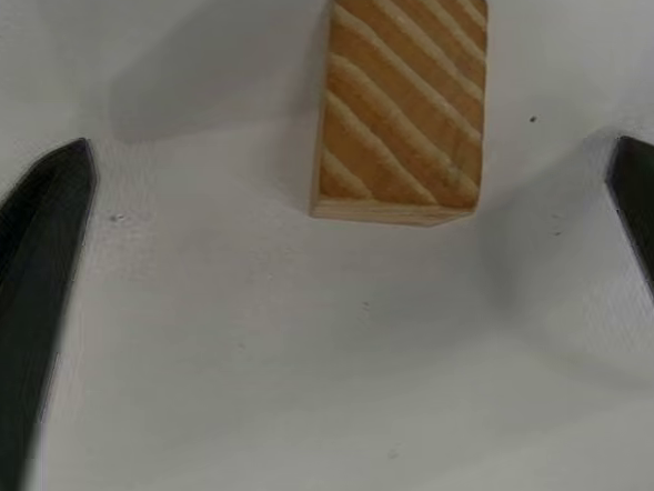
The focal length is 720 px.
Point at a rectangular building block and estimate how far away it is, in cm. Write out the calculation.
Pixel: (404, 81)
Edge pixels: (323, 98), (483, 111)
Apparent size = sqrt((483 - 323)^2 + (111 - 98)^2) = 161 px
Real size: about 2.5 cm
Depth = focal length * real size / apparent size = 720 * 2.5 / 161 = 11.2 cm
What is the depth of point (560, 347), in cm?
16.6
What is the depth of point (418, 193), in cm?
11.0
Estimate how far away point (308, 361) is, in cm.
17.1
